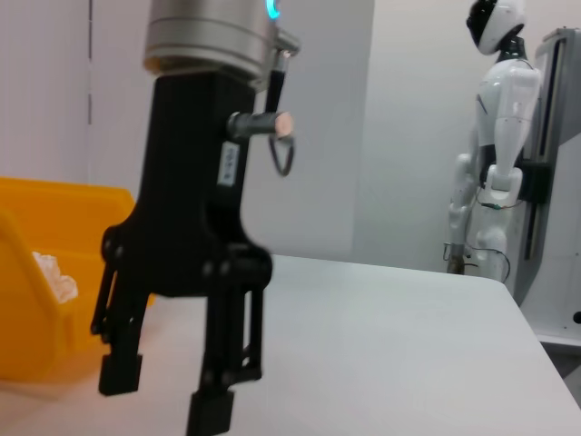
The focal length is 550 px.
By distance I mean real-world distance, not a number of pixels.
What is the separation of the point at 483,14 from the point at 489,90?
27.5 centimetres

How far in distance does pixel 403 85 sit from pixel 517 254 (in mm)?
886

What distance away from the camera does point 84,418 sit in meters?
0.345

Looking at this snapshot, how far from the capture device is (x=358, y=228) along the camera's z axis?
2556mm

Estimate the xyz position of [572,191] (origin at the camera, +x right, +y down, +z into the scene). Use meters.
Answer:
(0.944, -0.096, 1.832)

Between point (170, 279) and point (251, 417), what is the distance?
16.8 centimetres

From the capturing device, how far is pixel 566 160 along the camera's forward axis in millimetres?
1819

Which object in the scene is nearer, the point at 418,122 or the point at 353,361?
the point at 353,361

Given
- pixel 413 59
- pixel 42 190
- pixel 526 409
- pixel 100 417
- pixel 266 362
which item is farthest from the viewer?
pixel 413 59

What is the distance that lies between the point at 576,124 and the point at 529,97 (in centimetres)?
21.1

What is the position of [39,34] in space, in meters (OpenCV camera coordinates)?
(-0.308, -0.234, 0.703)

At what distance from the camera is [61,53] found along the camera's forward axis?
0.751 meters

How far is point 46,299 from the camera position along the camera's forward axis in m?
0.349

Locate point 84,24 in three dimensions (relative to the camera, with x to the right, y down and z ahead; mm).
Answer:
(-284, -279, 797)

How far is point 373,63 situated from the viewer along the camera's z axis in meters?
2.421

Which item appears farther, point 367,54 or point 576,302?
point 576,302

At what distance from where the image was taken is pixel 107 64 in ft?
2.663

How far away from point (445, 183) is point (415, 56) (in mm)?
560

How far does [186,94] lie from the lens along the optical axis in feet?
0.753

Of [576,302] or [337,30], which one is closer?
[337,30]

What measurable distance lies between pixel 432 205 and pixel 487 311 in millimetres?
1935

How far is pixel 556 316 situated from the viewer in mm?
1915

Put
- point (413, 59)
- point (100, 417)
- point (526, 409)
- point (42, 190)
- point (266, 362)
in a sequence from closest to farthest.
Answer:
1. point (100, 417)
2. point (526, 409)
3. point (266, 362)
4. point (42, 190)
5. point (413, 59)
